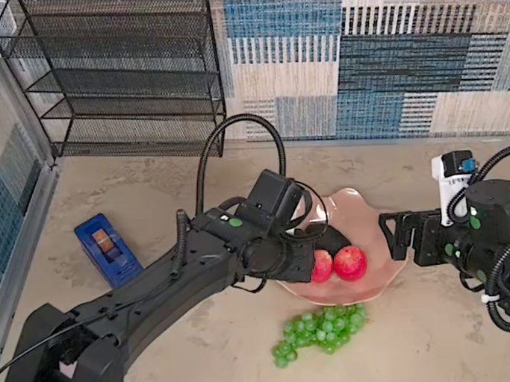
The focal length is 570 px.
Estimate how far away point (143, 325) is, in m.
0.514
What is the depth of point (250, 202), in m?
0.702
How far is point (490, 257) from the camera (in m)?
0.642
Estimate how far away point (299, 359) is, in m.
0.923
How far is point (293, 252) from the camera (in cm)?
80.0
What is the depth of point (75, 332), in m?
0.491
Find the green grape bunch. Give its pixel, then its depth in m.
(326, 328), 0.900 m
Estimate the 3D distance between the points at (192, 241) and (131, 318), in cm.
12.6
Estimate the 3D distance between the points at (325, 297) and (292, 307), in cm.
5.9
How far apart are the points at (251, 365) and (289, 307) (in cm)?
11.5
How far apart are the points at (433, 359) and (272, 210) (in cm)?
42.6
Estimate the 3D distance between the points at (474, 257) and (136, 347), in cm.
38.7
